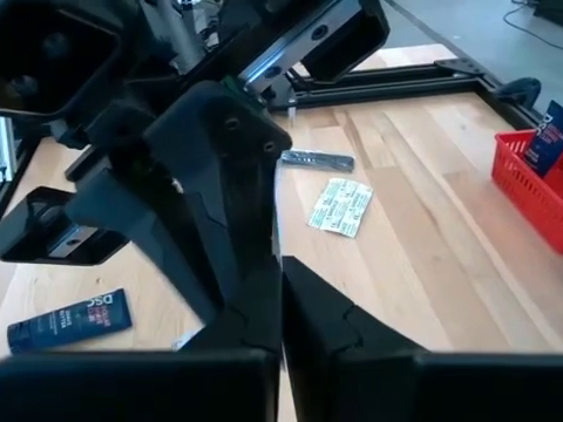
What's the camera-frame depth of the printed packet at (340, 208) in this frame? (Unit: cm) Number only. 45.9
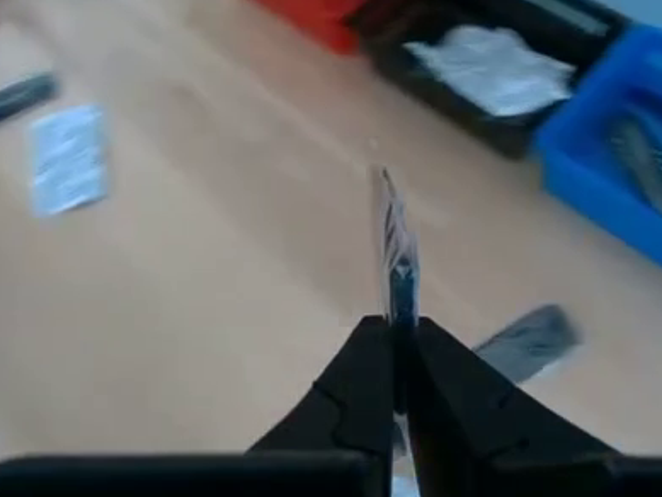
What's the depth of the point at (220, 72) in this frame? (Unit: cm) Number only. 43.5
